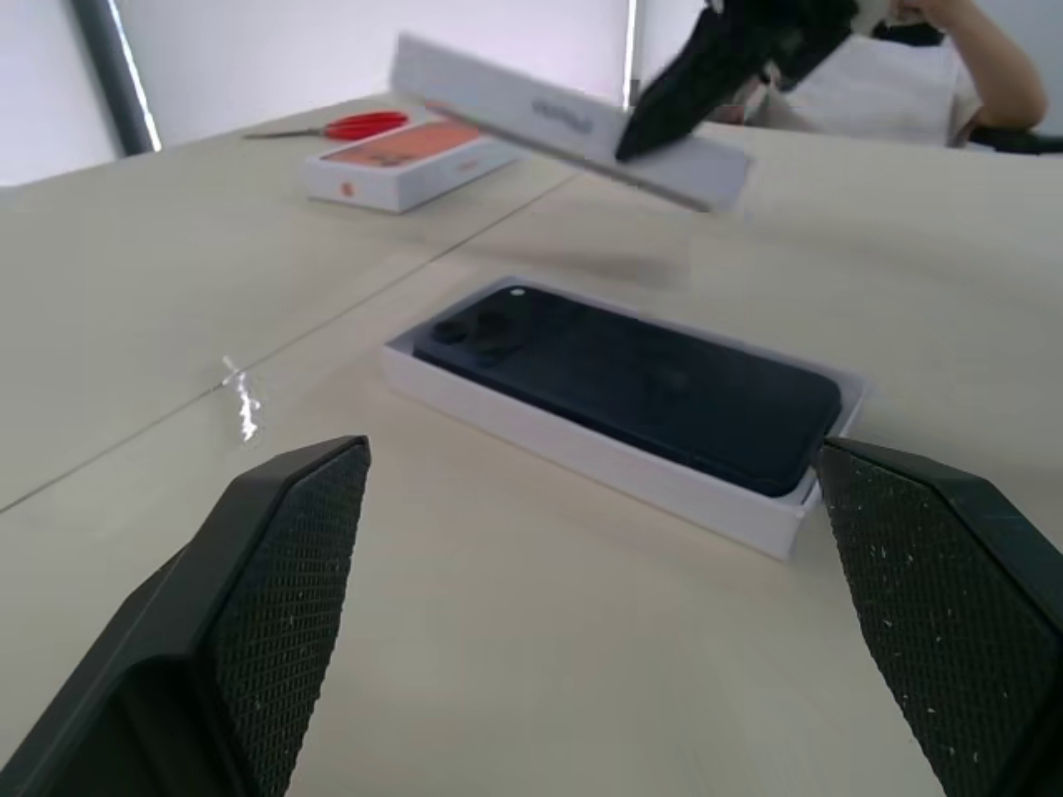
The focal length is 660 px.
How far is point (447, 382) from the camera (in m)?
0.259
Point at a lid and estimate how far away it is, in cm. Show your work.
Pixel: (572, 125)
Edge pixels: (392, 64), (741, 187)
Apparent size = sqrt((741 - 392)^2 + (187 - 64)^2) = 370 px
True size ≈ 16.9 cm
Depth = focal length * true size / apparent size = 660 * 16.9 / 370 = 30.1 cm
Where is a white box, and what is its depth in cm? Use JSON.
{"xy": [583, 449], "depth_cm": 22.8}
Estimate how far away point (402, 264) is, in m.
0.393
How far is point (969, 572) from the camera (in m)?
0.067
